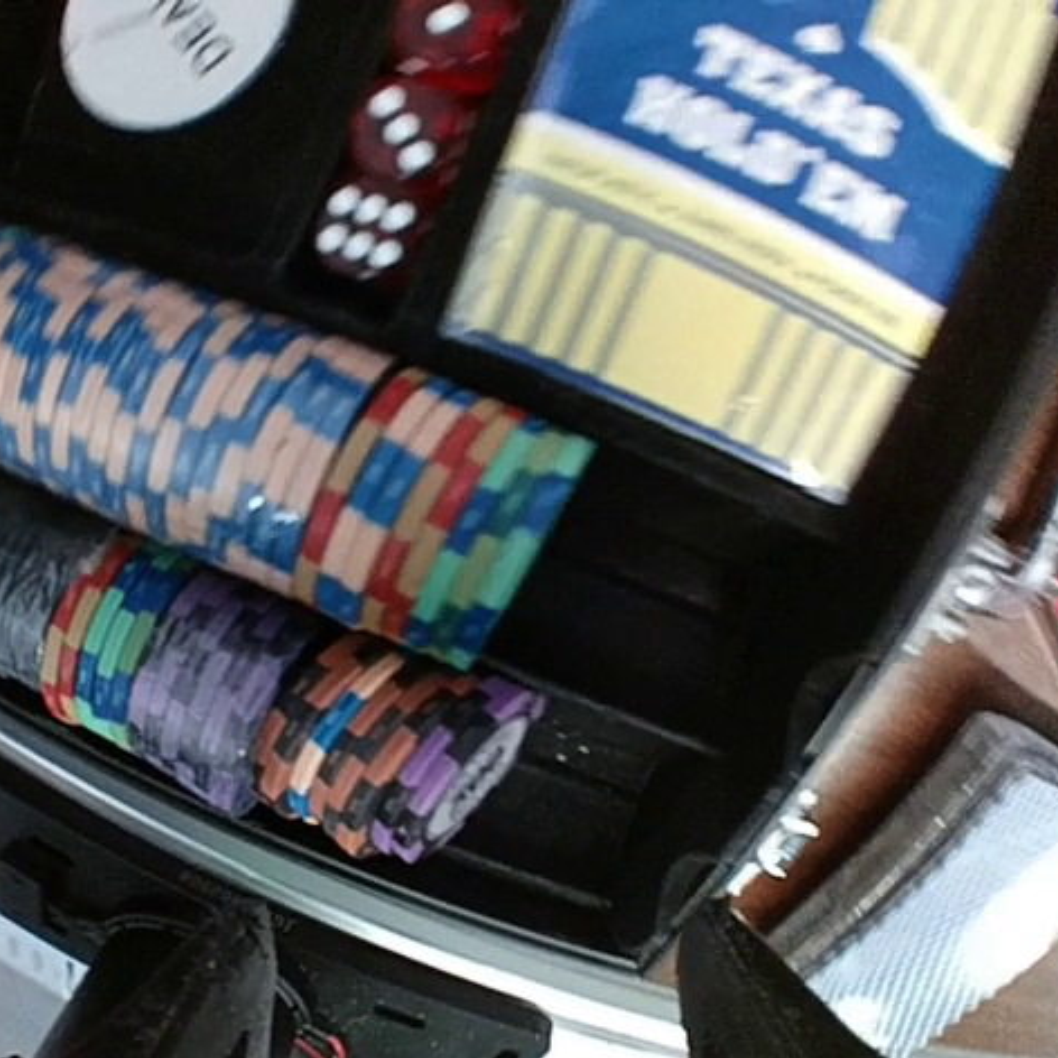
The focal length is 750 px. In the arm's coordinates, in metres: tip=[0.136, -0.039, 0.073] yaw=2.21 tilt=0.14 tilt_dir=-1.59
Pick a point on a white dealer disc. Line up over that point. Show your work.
White dealer disc: at (149, 66)
Where the gripper would land: (501, 779)
Gap right in the picture ~ -0.063 m
Gap up in the picture ~ 0.129 m
Picture right, in the arm's axes = (cos(yaw), sin(yaw)) = (cos(2.21), sin(2.21)) = (-0.597, 0.803)
Picture up, in the arm's axes = (-sin(yaw), cos(yaw)) = (-0.803, -0.597)
Move = gap right * picture right + gap up * picture up = -0.063 * (-0.597, 0.803) + 0.129 * (-0.803, -0.597) = (-0.066, -0.128) m
Goal = tip + move = (0.136, -0.039) + (-0.066, -0.128) = (0.070, -0.167) m
Distance to move = sqrt((-0.066)**2 + (-0.128)**2) = 0.144 m
Lined up before moving (within 0.02 m)? 0.144 >= 0.02, so no
